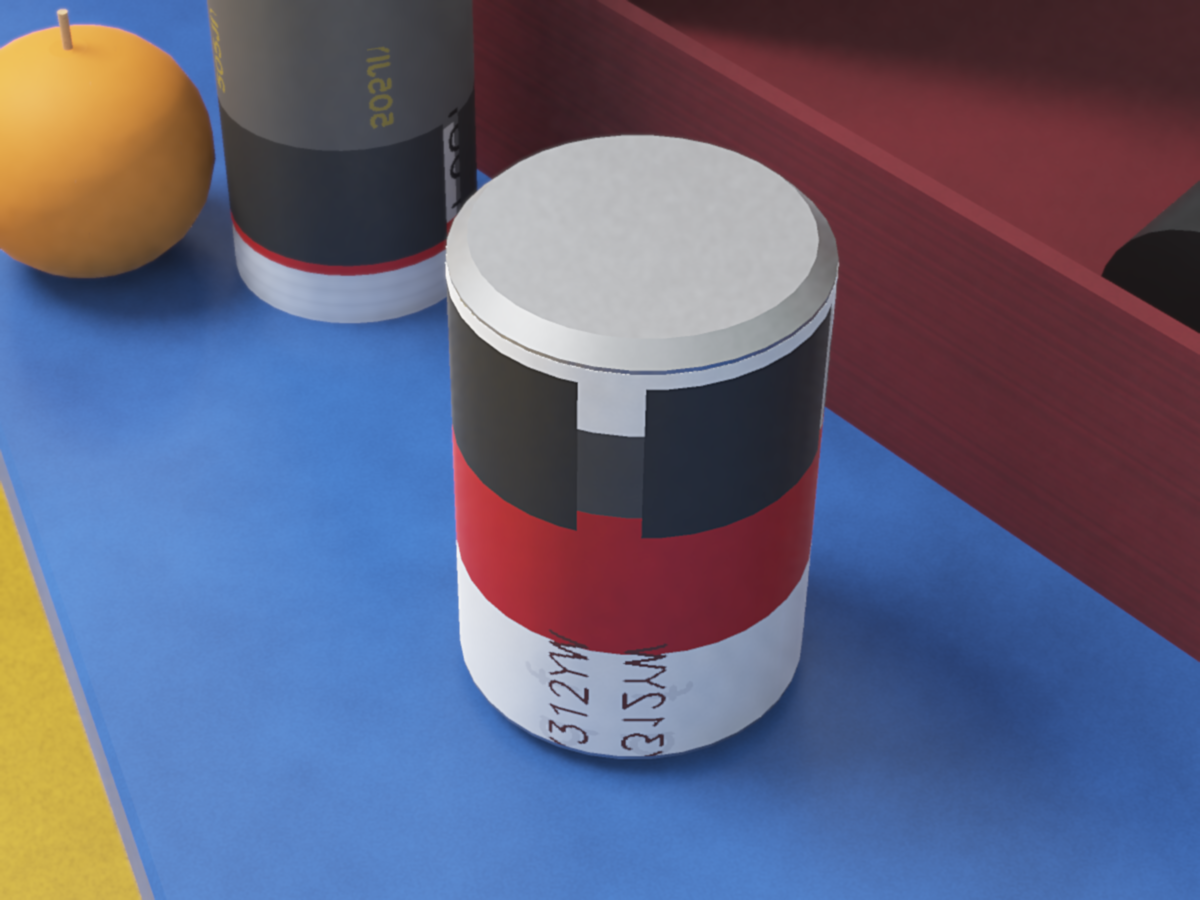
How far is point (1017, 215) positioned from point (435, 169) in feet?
0.536

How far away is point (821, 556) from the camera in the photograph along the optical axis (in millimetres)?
525

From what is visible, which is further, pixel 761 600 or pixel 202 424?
pixel 202 424

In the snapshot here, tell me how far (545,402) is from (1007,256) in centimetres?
12.8

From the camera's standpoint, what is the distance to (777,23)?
701 millimetres

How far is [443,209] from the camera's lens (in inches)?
22.87

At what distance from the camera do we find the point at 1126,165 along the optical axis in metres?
0.644

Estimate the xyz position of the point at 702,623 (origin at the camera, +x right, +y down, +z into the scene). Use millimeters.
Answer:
(20, 34, 450)

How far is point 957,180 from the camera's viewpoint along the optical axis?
2.092ft

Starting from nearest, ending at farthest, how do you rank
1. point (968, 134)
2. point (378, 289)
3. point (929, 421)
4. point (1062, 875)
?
1. point (1062, 875)
2. point (929, 421)
3. point (378, 289)
4. point (968, 134)

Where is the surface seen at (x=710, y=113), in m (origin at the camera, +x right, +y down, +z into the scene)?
(0.026, -0.081, 0.551)

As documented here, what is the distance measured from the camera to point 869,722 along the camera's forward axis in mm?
487

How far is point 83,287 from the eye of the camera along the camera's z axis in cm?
60.0

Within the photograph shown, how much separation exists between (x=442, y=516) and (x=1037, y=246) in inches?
5.87

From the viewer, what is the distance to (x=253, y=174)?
1.871 ft

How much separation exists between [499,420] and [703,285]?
0.150 ft

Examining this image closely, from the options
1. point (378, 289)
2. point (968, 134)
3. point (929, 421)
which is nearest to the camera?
point (929, 421)

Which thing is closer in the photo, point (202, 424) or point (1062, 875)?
point (1062, 875)

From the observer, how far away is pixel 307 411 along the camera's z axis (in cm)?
56.3

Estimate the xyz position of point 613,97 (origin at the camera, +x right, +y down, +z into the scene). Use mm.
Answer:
(3, -89, 579)

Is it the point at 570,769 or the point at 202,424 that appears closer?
the point at 570,769

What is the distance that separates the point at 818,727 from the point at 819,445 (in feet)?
0.222
